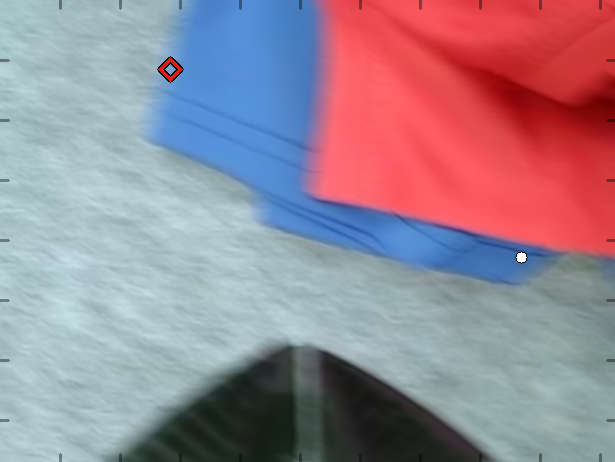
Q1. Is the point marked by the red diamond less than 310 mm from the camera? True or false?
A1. True.

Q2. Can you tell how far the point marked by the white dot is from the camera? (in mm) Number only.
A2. 212

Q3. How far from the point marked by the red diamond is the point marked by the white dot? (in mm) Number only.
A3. 116

